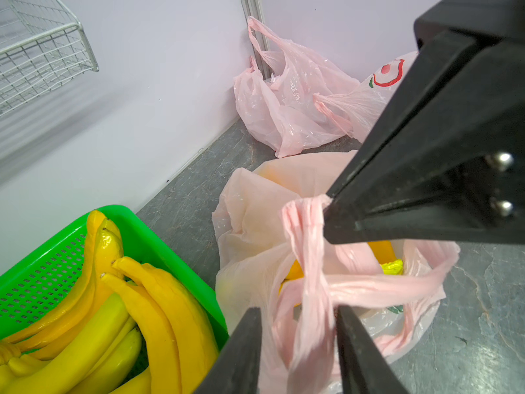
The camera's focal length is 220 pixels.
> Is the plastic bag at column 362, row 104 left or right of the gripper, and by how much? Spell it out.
Right five inches.
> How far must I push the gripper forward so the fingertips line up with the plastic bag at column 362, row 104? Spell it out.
Fifteen inches.
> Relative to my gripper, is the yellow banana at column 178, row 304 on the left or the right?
Left.
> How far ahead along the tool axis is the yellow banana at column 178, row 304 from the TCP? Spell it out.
Four inches.
